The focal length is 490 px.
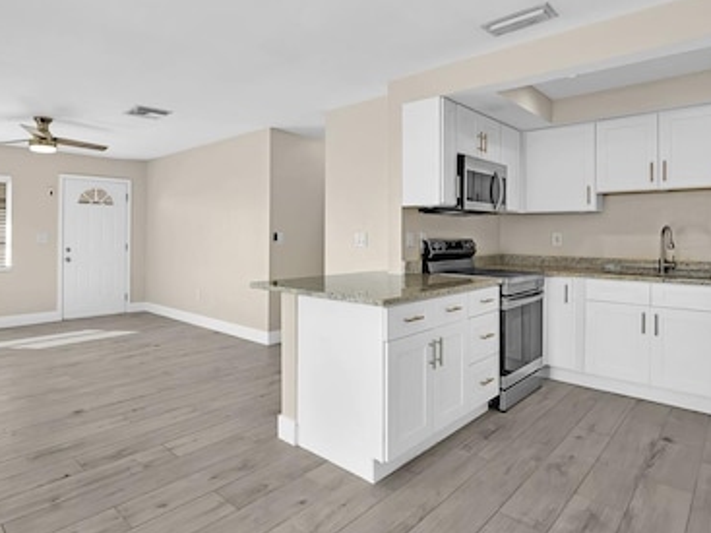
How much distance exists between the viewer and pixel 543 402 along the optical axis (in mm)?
3813

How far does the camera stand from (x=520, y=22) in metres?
2.78

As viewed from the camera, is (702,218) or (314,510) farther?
(702,218)

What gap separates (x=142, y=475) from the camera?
252 cm

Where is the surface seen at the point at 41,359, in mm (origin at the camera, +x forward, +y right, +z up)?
(4610, -3170, -930)

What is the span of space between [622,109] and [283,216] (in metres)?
3.43

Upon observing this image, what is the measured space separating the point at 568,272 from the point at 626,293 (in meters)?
0.46

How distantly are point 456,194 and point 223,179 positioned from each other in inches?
137

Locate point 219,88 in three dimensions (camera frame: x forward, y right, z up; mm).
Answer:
(3845, -1145, 1488)

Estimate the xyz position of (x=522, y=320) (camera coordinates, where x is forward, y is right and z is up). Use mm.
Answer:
(3849, 1210, -389)

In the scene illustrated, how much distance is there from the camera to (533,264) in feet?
16.3

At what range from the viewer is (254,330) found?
18.6 feet

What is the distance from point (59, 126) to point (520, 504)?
222 inches

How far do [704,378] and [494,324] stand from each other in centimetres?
144

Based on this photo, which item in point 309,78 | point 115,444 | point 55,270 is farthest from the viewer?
point 55,270

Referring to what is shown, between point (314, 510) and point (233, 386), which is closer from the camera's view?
point (314, 510)

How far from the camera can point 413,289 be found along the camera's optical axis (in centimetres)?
284

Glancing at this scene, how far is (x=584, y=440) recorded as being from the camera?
125 inches

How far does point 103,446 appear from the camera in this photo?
283 centimetres

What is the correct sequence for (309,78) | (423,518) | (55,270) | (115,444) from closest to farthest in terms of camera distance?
(423,518) → (115,444) → (309,78) → (55,270)

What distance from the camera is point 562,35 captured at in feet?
9.70

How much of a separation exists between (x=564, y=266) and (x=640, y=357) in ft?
3.70

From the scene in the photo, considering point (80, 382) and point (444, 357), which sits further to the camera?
point (80, 382)
